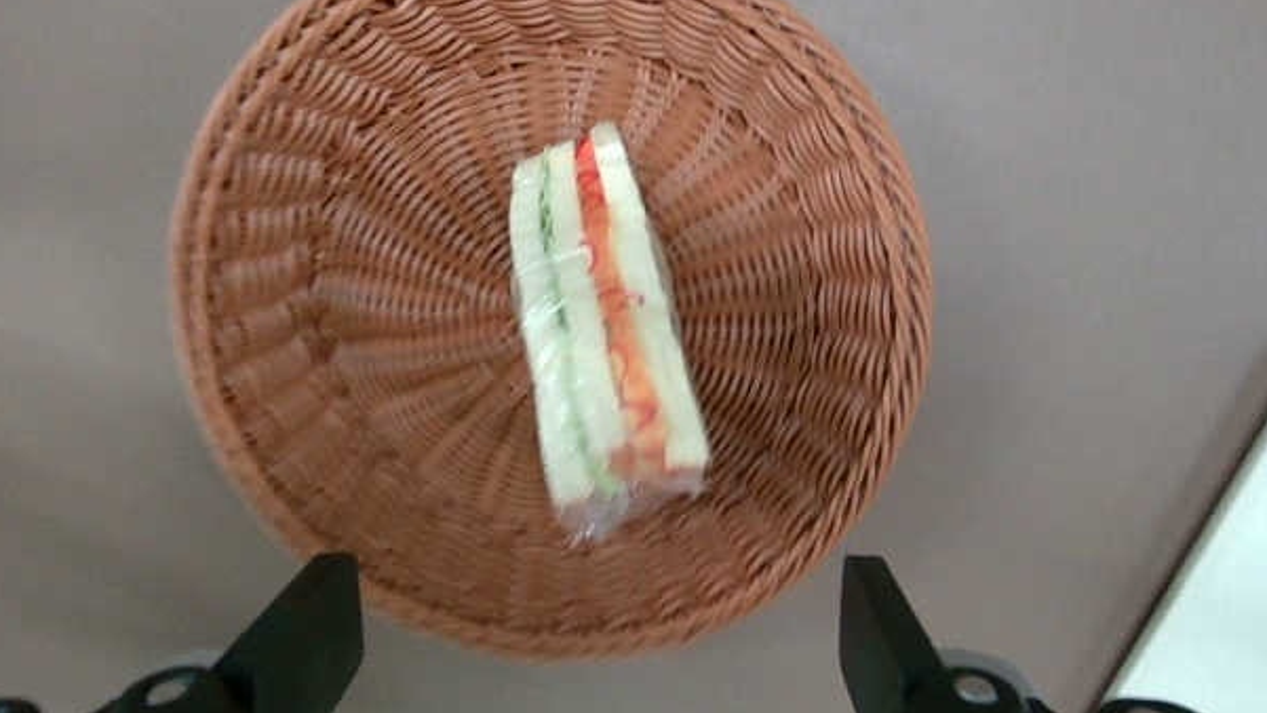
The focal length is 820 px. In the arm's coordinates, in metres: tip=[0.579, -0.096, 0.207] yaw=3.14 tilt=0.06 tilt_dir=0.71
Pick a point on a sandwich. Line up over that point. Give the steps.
Sandwich: at (601, 338)
Spot straight below the gripper: (639, 419)
Error right in the picture ≈ -0.013 m
Error up in the picture ≈ 0.020 m
Picture right, in the arm's axes = (cos(yaw), sin(yaw)) = (cos(3.14), sin(3.14)) = (-1.000, 0.002)
Picture up, in the arm's axes = (-sin(yaw), cos(yaw)) = (-0.002, -1.000)
Move = error right · picture right + error up · picture up = -0.013 · (-1.000, 0.002) + 0.020 · (-0.002, -1.000) = (0.013, -0.020) m
Goal = tip + move = (0.579, -0.096) + (0.013, -0.020) = (0.592, -0.116) m
Length of the move = √(0.013² + (-0.020)²) = 0.024 m
Already lined up (within 0.02 m)? 0.024 ≥ 0.02, so no
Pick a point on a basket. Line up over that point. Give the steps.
Basket: at (264, 212)
Spot straight below the gripper: (639, 419)
Error right in the picture ≈ -0.156 m
Error up in the picture ≈ 0.057 m
Picture right, in the arm's axes = (cos(yaw), sin(yaw)) = (cos(3.14), sin(3.14)) = (-1.000, 0.002)
Picture up, in the arm's axes = (-sin(yaw), cos(yaw)) = (-0.002, -1.000)
Move = error right · picture right + error up · picture up = -0.156 · (-1.000, 0.002) + 0.057 · (-0.002, -1.000) = (0.156, -0.057) m
Goal = tip + move = (0.579, -0.096) + (0.156, -0.057) = (0.735, -0.153) m
Length of the move = √(0.156² + (-0.057)²) = 0.166 m
Already lined up (within 0.02 m)? 0.166 ≥ 0.02, so no
